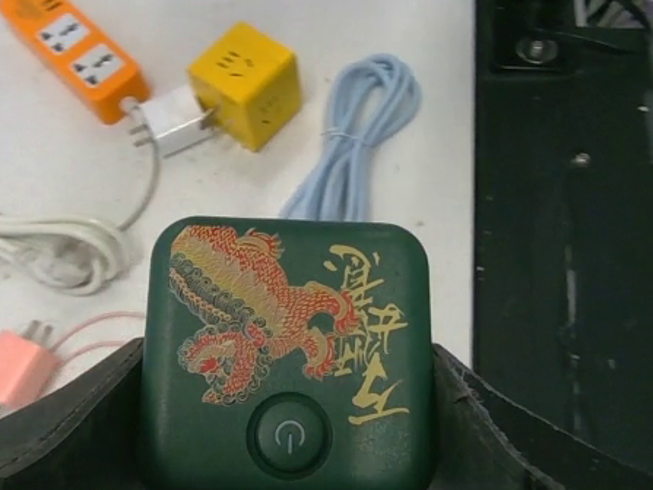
Tell me how wide the yellow cube is. Use centimetres. Answer: About 7.7 cm, judging by the image.
